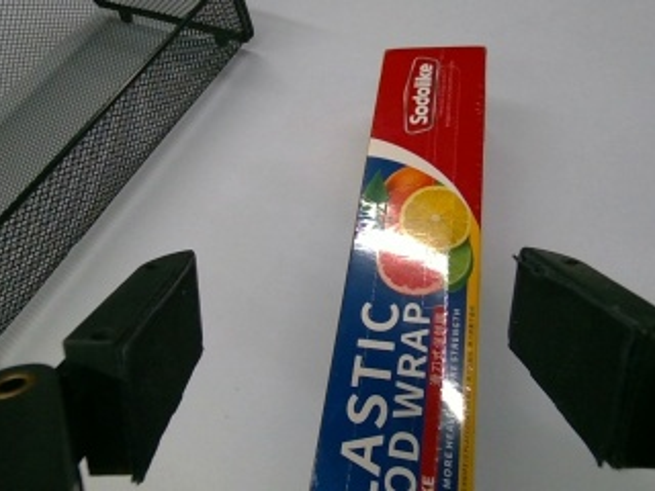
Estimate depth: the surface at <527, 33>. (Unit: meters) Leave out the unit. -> 0.300
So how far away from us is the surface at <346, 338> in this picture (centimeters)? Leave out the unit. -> 16.7
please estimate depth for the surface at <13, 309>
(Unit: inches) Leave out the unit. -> 9.7
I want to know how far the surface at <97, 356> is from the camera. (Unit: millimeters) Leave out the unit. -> 63
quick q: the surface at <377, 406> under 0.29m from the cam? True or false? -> true
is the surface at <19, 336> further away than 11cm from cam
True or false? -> true
